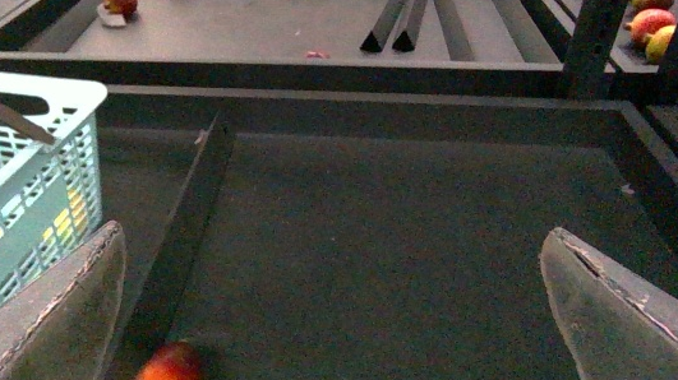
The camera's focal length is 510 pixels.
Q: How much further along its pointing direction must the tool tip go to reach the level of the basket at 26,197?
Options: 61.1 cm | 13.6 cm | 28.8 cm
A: 28.8 cm
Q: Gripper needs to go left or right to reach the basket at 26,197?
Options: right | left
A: left
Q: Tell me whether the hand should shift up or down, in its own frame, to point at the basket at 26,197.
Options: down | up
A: down
